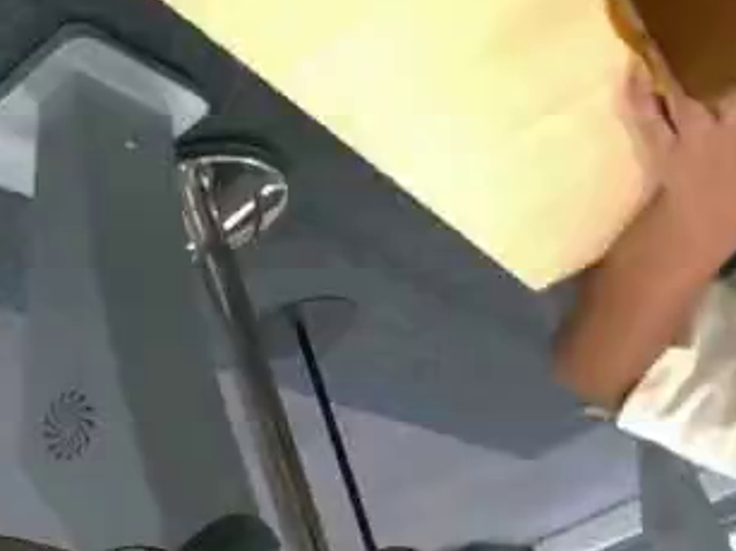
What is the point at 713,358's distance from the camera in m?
0.73

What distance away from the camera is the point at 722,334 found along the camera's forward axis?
0.74 meters

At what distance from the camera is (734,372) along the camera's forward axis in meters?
0.73

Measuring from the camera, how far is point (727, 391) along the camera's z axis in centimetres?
73.5

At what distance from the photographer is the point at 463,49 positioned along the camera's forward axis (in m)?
0.51

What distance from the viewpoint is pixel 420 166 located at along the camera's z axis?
598 mm
